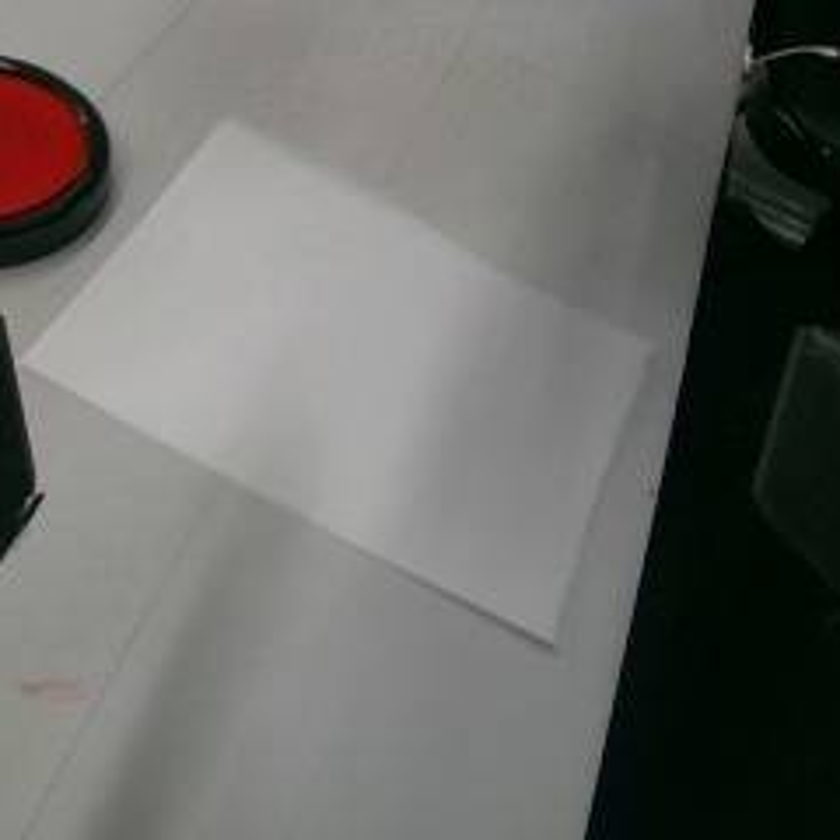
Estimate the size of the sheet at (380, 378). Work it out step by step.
True size: about 14.9 cm
Endpoints: (125, 241), (596, 495)
Apparent size = sqrt((596 - 125)^2 + (495 - 241)^2) = 535 px
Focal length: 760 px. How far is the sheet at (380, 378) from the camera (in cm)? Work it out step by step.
Distance = focal length * true size / apparent size = 760 * 14.9 / 535 = 21.2 cm
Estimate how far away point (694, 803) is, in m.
0.18
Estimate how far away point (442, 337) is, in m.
0.22
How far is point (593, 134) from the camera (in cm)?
27.8
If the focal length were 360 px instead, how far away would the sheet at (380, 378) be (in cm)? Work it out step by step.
Distance = focal length * true size / apparent size = 360 * 14.9 / 535 = 10.0 cm
